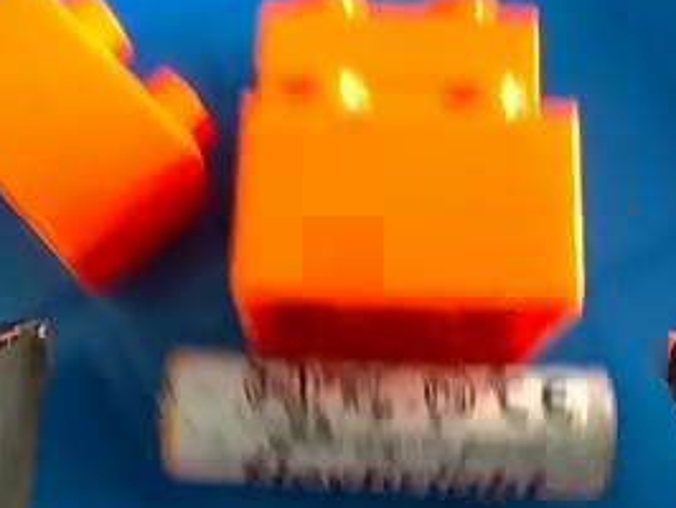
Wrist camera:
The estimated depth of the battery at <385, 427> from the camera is 10.8 centimetres.
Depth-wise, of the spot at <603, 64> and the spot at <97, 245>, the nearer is the spot at <97, 245>.
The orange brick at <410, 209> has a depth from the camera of 9.9 centimetres.
